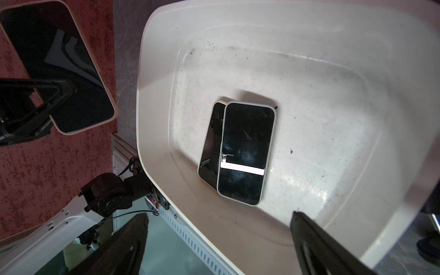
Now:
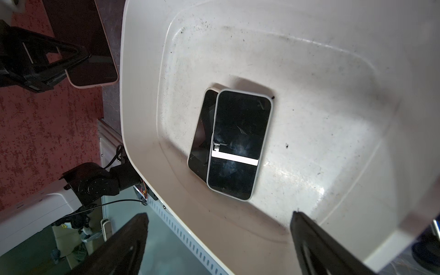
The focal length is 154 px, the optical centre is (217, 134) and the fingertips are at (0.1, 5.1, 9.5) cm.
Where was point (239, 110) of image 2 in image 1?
[245, 120]
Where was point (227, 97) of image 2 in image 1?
[234, 109]
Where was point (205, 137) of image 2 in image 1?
[214, 146]
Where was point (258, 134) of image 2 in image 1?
[263, 140]
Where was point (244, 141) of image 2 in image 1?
[250, 148]
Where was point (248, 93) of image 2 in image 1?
[253, 104]
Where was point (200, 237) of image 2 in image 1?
[212, 241]
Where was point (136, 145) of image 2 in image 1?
[150, 157]
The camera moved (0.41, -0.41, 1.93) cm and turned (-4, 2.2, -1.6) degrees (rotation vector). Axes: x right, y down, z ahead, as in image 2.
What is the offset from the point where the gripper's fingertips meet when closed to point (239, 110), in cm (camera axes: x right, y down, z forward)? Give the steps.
Match in image 1: (245, 120)
Lens distortion: small
With the camera's turn undone = (245, 120) rotated by (4, -2.2, 1.6) degrees = (240, 110)
Disparity in x = 240 - 239 = 1 px, too small to triangulate
Depth by eye: about 20.5 cm
Right of the camera: about 3.0 cm
Down from the camera: about -3.0 cm
Offset = (right, down, depth) - fingertips = (3.0, -3.0, 20.5) - (0.1, 5.1, 9.5) = (2.9, -8.1, 11.0) cm
Would closing now pinch that exact spot? no
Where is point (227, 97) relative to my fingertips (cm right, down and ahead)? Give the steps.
Match in image 1: (234, 109)
Lens distortion: small
With the camera's turn undone = (234, 109) rotated by (4, -2.2, 1.6) degrees = (229, 98)
Disparity in x = 229 - 227 = 2 px, too small to triangulate
Depth by eye: about 20.6 cm
Right of the camera: about 1.4 cm
Down from the camera: about -4.6 cm
Offset = (right, down, depth) - fingertips = (1.4, -4.6, 20.6) - (0.1, 5.1, 9.5) = (1.3, -9.7, 11.1) cm
Would closing now pinch that exact spot? no
